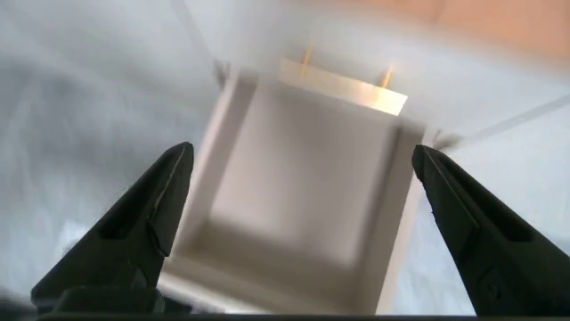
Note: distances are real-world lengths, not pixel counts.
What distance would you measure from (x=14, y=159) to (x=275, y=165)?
99.6 cm

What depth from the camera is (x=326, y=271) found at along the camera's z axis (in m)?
0.539

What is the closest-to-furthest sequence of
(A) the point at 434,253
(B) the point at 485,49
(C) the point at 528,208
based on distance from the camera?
(B) the point at 485,49 < (C) the point at 528,208 < (A) the point at 434,253

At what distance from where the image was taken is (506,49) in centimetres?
20.4

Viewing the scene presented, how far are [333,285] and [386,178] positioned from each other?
0.225 meters

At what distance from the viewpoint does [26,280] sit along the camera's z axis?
935 millimetres

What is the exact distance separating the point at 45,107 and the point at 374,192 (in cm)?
110.5

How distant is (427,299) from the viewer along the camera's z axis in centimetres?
86.2

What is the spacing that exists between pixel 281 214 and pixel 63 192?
844 mm

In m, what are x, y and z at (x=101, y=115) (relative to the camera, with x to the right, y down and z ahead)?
(-0.616, -0.148, 0.977)

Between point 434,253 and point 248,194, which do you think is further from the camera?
point 434,253

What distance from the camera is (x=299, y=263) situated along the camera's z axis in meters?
0.545

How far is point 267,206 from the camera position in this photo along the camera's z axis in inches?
22.05

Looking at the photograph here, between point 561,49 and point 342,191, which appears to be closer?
point 561,49

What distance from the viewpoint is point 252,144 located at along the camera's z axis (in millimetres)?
572

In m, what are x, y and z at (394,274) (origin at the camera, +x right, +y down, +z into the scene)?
(0.154, 0.161, 0.405)

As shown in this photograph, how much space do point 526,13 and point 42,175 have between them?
1.270 meters

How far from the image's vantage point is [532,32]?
0.685ft

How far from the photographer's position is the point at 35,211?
3.165ft

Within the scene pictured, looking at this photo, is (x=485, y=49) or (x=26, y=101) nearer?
(x=485, y=49)

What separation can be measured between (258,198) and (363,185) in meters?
0.204

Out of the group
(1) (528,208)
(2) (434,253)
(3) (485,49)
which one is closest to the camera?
(3) (485,49)

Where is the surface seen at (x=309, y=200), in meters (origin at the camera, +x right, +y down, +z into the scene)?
(0.049, 0.079, 0.560)
